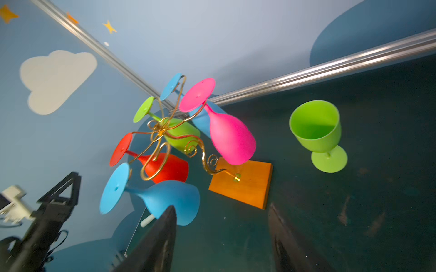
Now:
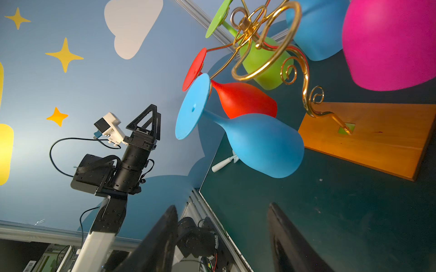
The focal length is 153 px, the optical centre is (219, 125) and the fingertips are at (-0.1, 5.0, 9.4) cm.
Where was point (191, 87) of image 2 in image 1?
[116, 168]
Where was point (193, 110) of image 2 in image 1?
[116, 189]
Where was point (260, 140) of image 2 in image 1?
[167, 202]
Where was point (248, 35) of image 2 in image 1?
[160, 133]
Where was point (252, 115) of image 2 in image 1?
[164, 183]
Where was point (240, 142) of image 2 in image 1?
[155, 205]
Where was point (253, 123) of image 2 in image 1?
[164, 189]
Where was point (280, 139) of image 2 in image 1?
[182, 198]
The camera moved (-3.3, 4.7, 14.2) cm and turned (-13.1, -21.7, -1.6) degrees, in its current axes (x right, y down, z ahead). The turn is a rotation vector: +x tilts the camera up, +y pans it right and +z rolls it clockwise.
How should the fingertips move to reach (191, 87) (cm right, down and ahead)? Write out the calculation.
In image 1: (116, 168)
Lens distortion: small, but non-square pixels can throw off triangulation
Estimated depth ≈ 19.7 cm
Right of the camera ≈ -3.6 cm
Down from the camera ≈ -4.5 cm
Offset = (right, down, depth) - fingertips = (-3.6, -4.5, 19.7) - (-0.1, 5.0, 9.4) = (-3.5, -9.5, 10.3) cm
Would closing now pinch that exact spot? no
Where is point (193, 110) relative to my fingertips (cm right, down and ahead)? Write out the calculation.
In image 1: (116, 189)
Lens distortion: small, but non-square pixels can throw off triangulation
Estimated depth ≈ 17.0 cm
Right of the camera ≈ -2.9 cm
Down from the camera ≈ -1.5 cm
Offset = (right, down, depth) - fingertips = (-2.9, -1.5, 17.0) - (-0.1, 5.0, 9.4) = (-2.8, -6.5, 7.6) cm
Would closing now pinch that exact spot? no
